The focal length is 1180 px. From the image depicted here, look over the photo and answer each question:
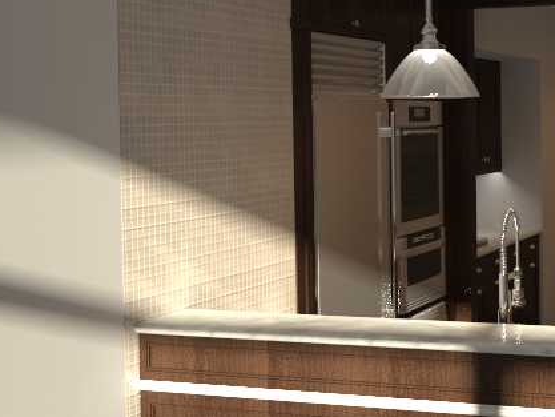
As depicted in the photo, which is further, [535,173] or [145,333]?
[535,173]

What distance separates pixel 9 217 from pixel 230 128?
127 centimetres

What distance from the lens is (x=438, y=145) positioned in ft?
21.5

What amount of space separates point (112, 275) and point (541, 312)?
5.52m

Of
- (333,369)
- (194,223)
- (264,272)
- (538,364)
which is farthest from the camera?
(264,272)

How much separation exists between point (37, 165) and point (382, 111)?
2.68 metres

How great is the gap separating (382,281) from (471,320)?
123 cm

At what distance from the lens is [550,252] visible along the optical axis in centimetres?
885

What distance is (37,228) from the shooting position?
344cm

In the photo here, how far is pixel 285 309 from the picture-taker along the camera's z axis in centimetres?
487

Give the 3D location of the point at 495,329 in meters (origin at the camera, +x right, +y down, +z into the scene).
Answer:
(0.67, 0.37, 3.56)

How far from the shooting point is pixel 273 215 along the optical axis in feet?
15.6

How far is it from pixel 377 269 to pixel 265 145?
133 centimetres

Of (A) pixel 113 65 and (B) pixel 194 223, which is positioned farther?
(B) pixel 194 223

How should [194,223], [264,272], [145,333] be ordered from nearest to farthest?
[145,333] < [194,223] < [264,272]

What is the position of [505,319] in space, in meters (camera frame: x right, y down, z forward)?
(0.74, 0.36, 3.79)

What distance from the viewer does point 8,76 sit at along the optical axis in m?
3.31

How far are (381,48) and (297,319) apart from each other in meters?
2.34

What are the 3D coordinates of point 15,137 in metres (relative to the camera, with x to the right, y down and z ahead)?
(-0.72, -0.20, 3.34)

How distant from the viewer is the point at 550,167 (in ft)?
29.0

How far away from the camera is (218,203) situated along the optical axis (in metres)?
4.35

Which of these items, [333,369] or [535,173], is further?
[535,173]

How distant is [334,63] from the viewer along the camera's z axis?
5.35 m
